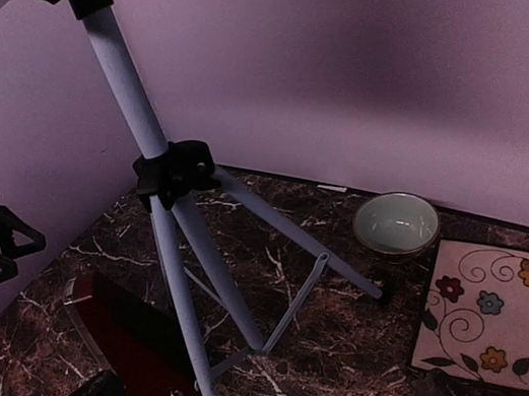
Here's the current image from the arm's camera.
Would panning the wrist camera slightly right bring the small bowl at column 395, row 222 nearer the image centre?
yes
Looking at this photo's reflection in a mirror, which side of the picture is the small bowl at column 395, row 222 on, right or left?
left
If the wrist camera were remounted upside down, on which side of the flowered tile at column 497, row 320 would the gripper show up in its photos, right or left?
right
